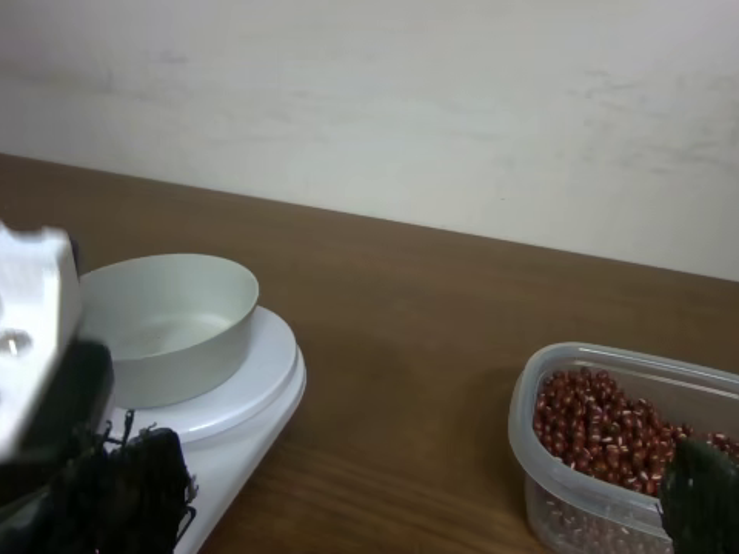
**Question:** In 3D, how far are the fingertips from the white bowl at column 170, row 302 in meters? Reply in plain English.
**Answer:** The separation between the fingertips and the white bowl measures 0.321 metres.

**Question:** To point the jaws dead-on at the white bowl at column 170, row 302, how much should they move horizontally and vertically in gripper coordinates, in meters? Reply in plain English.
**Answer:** In the gripper's frame, pointing the fingers straight at the white bowl at column 170, row 302 calls for a shift of 0.189 metres to the left and 0.094 metres down.

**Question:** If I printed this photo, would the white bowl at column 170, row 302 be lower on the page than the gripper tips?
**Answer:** No.

